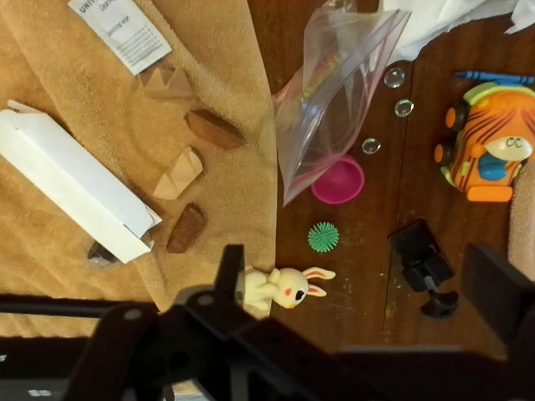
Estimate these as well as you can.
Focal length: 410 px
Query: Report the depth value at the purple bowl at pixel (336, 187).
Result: 477mm
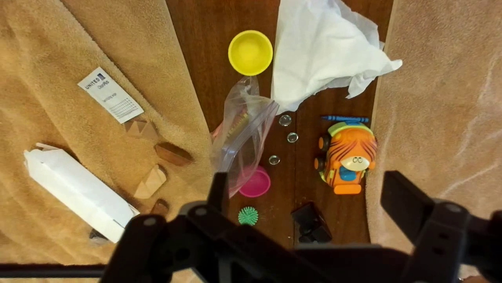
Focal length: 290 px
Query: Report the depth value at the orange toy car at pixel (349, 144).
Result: 457mm
